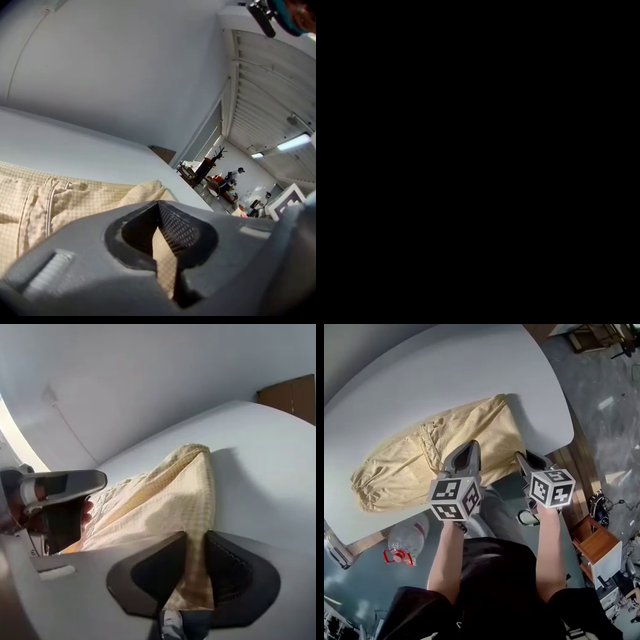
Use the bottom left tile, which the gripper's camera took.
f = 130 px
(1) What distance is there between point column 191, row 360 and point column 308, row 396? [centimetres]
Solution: 90.2
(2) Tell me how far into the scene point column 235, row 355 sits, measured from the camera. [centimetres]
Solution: 38.9
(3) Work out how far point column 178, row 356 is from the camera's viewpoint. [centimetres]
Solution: 45.0
